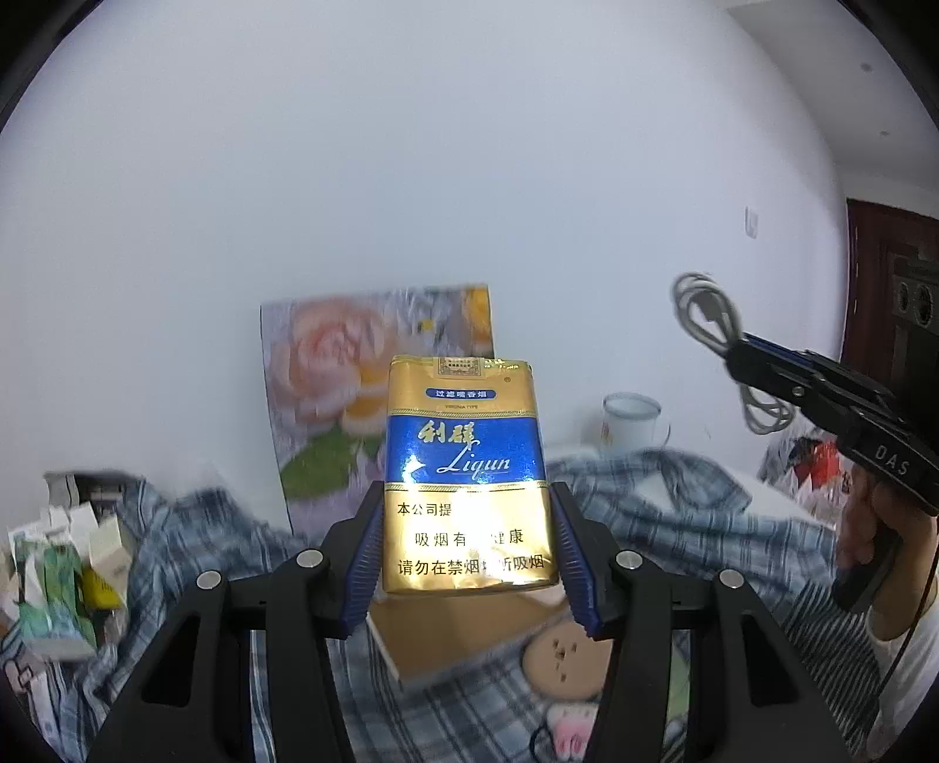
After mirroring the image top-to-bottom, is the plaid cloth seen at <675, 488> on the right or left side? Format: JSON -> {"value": "right"}
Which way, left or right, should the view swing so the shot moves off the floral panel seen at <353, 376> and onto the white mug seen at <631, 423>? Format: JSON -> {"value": "right"}
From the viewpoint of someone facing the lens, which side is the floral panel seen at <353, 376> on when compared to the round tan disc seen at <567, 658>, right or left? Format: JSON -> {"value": "right"}
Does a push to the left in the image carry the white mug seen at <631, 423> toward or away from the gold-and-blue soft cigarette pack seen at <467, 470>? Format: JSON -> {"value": "toward"}
